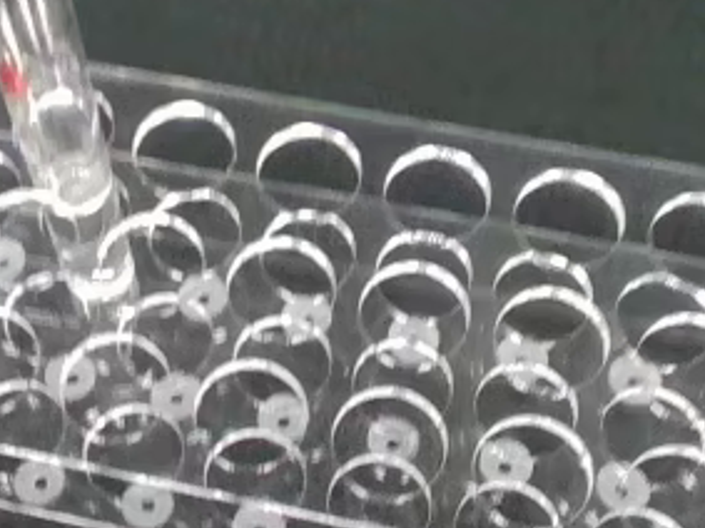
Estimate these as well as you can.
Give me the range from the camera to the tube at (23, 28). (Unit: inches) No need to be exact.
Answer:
9in.
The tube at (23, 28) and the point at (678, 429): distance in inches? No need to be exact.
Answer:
7in.
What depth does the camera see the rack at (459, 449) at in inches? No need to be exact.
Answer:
13in.
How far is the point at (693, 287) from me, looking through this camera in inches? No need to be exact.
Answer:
13in.
